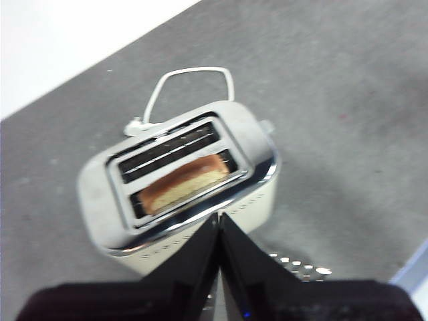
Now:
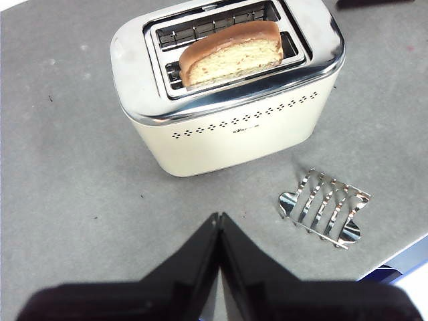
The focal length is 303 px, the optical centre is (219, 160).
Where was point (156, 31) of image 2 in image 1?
[117, 164]
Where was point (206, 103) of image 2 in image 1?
[169, 225]
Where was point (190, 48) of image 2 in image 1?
[147, 189]
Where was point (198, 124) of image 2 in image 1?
[164, 243]
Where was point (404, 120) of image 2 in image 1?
[348, 184]
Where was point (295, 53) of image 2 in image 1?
[238, 167]
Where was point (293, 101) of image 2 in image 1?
[244, 205]
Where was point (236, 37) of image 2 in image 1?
[184, 175]
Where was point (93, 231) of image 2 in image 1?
out of view
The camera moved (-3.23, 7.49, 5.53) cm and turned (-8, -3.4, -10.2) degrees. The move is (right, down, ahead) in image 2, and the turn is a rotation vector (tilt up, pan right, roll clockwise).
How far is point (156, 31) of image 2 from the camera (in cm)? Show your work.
Same point in image 1: (117, 164)
Lens distortion: small
With the camera's turn undone = (117, 164) rotated by (8, 3.4, 10.2) degrees = (140, 105)
Parallax in y = 105 − 31 = 74 px
Pixels from centre = 105 − 160 = -55 px
Depth = (focal length × move down − pixels from centre × move ahead) ÷ parallax = (303 × 7.49 − (-55) × 5.53) ÷ 74 = (2269.47 − (-304.15)) ÷ 74 = 2573.62 ÷ 74 = 34.8 cm
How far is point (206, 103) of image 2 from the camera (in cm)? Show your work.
Same point in image 1: (169, 225)
Lens distortion: small
With the camera's turn undone = (169, 225) rotated by (8, 3.4, 10.2) degrees = (181, 174)
Parallax in y = 174 − 103 = 71 px
Pixels from centre = 174 − 160 = 14 px
Depth = (focal length × move down − pixels from centre × move ahead) ÷ parallax = (303 × 7.49 − 14 × 5.53) ÷ 71 = (2269.47 − 77.42) ÷ 71 = 2192.05 ÷ 71 = 30.9 cm
